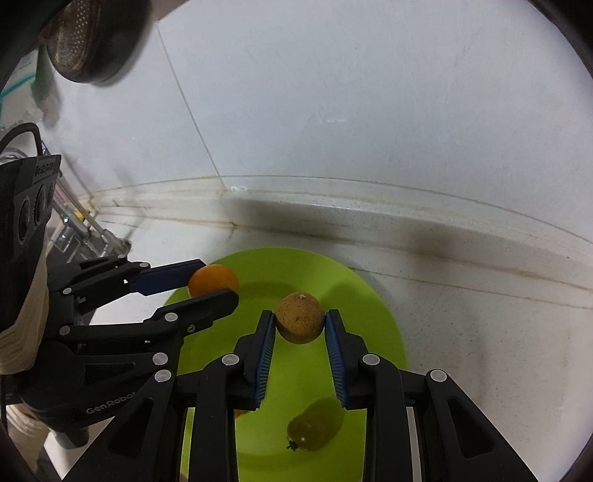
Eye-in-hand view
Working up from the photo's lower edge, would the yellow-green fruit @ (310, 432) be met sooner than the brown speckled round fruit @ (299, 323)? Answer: Yes.
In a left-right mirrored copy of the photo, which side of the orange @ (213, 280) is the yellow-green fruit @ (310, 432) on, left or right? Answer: Left.
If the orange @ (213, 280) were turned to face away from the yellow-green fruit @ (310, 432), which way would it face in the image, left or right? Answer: Left.
